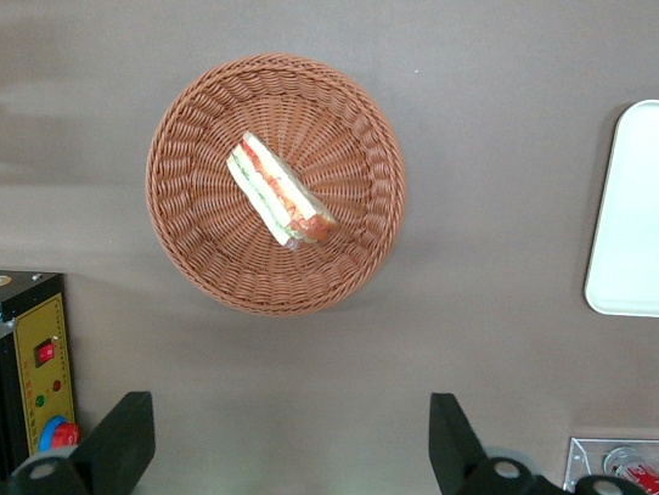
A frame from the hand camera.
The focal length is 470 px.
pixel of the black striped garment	Black striped garment not found
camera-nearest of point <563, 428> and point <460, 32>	Point <460, 32>
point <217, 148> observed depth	56 centimetres
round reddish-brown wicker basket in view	Y
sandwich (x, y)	<281, 190>
